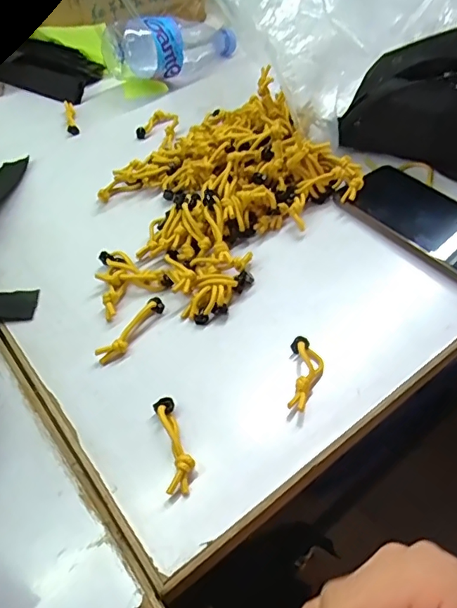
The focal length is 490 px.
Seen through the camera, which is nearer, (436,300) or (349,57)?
(436,300)

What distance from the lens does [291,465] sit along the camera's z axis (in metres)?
0.29

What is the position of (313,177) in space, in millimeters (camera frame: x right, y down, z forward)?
(78, -117, 450)

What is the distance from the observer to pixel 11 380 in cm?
34.5

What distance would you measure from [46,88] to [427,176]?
0.49 metres

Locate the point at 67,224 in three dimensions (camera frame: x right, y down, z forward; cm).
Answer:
(-15.1, -7.5, 45.6)

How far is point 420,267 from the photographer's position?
39.5 cm

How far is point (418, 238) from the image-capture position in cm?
40.0

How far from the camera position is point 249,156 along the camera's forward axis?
46.0cm

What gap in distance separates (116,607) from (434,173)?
0.44 meters

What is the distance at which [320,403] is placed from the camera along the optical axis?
319mm

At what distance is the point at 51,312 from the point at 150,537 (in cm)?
19.4

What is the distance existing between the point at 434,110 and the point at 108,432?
39.4 cm

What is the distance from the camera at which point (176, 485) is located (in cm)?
27.7

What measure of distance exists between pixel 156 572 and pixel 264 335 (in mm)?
171

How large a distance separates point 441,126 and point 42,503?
44.7 centimetres

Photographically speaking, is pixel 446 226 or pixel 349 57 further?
pixel 349 57

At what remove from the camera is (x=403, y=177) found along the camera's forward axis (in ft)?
1.52

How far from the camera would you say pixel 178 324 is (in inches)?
14.39

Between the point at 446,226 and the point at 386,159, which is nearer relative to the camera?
the point at 446,226

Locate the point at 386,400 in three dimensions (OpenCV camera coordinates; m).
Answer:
(0.100, 0.061, 0.310)

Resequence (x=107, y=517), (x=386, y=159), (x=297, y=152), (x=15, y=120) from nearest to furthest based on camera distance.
(x=107, y=517), (x=297, y=152), (x=386, y=159), (x=15, y=120)

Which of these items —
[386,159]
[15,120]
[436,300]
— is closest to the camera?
[436,300]
